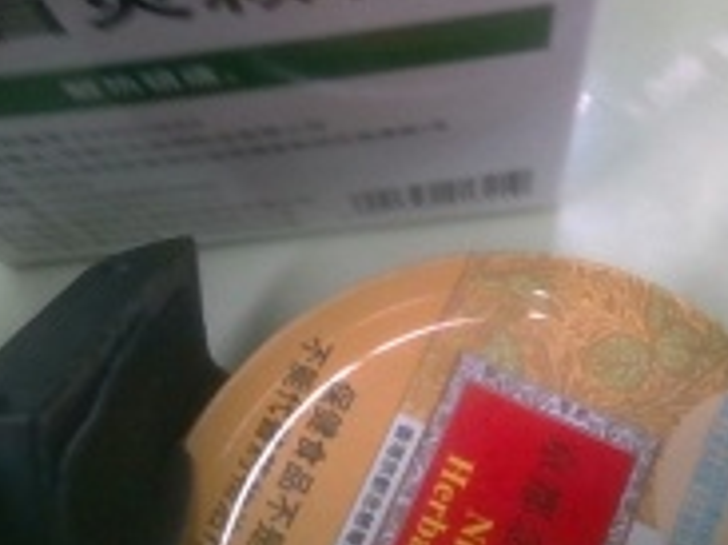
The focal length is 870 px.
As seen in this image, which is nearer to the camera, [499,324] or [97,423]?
[97,423]

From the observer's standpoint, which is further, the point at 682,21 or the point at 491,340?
the point at 682,21

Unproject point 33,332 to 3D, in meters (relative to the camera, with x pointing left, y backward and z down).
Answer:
(0.026, -0.072, 0.005)

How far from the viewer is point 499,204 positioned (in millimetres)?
114

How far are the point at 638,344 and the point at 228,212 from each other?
0.173 ft

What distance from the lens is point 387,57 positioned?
74mm

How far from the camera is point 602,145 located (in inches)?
4.74

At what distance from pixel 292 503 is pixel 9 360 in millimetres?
29

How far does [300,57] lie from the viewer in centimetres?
7.3

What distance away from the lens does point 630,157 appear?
119 millimetres

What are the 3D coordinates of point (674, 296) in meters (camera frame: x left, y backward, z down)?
(-0.030, -0.080, 0.002)

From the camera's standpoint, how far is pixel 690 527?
0.079m

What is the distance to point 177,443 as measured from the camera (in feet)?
0.261

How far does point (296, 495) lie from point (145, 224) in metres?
0.044

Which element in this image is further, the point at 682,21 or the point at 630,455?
the point at 682,21

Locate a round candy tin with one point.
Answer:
[531, 515]

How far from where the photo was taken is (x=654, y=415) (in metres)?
0.082
